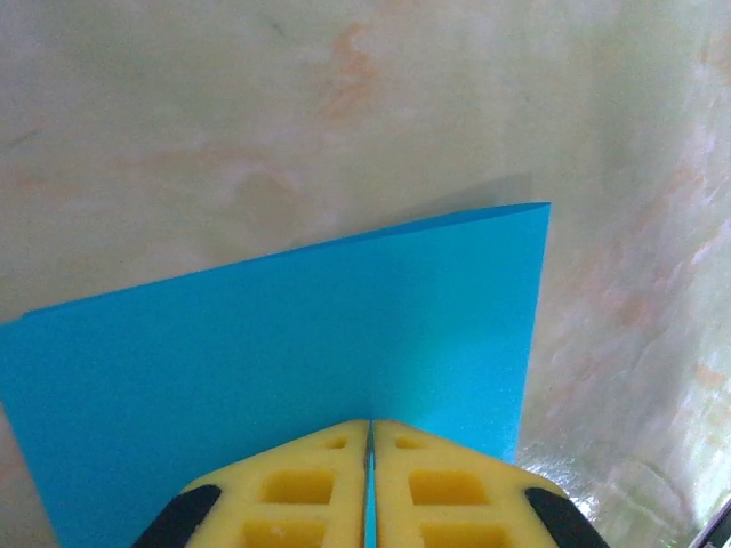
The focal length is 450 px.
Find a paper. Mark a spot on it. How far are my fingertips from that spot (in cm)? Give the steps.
Where the fingertips would meet: pixel (370, 413), depth ~ 9.5 cm
Paper: pixel (141, 388), depth ~ 6.4 cm
Forward = object depth - fingertip depth = 6.4 - 9.5 = -3.1 cm
Right of the fingertips ~ -3.3 cm
Down from the fingertips ~ -1.3 cm
Straight-line distance = sqrt(forward**2 + right**2 + down**2) = sqrt((-3.1)**2 + (-3.3)**2 + (-1.3)**2) = 4.7 cm
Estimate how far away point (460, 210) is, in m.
0.094
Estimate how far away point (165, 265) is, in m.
0.062
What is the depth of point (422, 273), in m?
0.085
